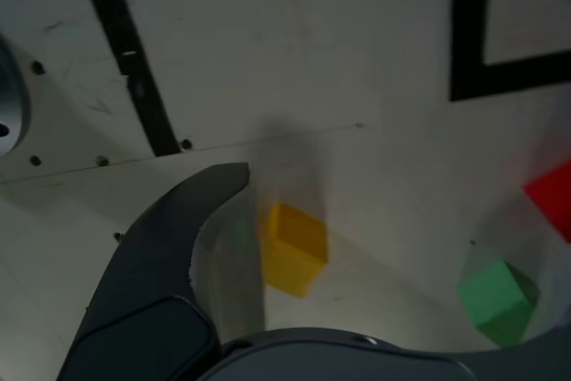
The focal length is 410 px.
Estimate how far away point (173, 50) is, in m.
0.24
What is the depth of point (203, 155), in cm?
27.5
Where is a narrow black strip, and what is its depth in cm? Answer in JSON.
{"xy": [126, 54], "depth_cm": 24.4}
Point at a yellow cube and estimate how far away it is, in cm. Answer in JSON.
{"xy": [294, 247], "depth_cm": 25.6}
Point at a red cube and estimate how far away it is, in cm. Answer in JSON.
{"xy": [562, 195], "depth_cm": 23.9}
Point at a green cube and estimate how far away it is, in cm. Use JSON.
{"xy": [497, 300], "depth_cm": 27.8}
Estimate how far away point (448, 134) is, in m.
0.25
